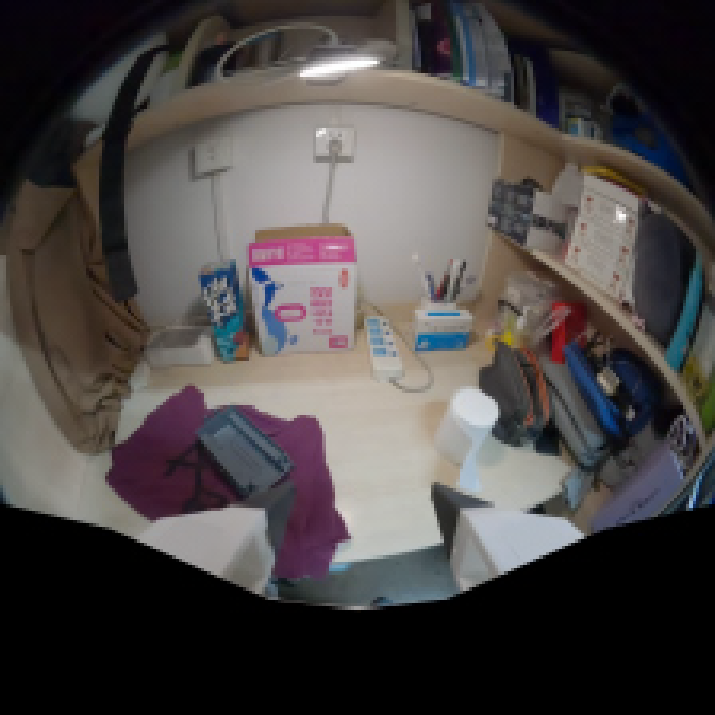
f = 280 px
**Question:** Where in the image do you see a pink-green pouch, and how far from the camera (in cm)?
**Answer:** pink-green pouch not found

**Question:** Find the distance between the spot at pixel [451, 209] and the camera.
**Answer:** 62.2 cm

**Question:** Find a desk and give the pixel.
**Answer:** [384, 438]

**Question:** Locate a power strip with one point.
**Answer:** [384, 346]

**Question:** Say the depth of the blue carton seen at [225, 311].
**Answer:** 53.9 cm

**Question:** Where in the image do you see the maroon cloth, and how far from the camera (in cm)?
**Answer:** [161, 454], 39.7 cm

**Question:** depth from camera for the spot at pixel [349, 528]
**Answer:** 35.2 cm

